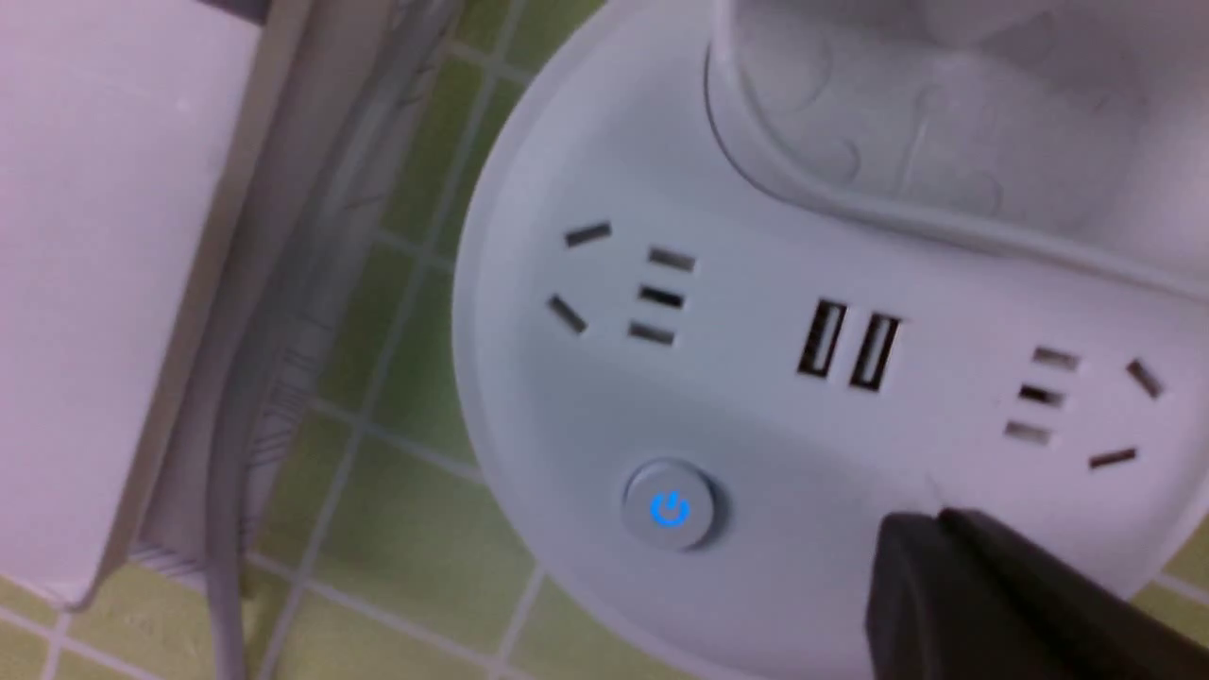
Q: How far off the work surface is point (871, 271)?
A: 0.033 metres.
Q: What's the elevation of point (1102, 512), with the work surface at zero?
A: 0.032 metres.
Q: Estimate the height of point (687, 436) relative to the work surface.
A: 0.032 metres.
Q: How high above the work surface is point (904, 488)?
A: 0.033 metres.
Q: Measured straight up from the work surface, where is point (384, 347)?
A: 0.000 metres.
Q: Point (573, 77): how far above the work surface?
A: 0.030 metres.
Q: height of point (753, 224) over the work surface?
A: 0.033 metres.
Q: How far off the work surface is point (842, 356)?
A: 0.033 metres.
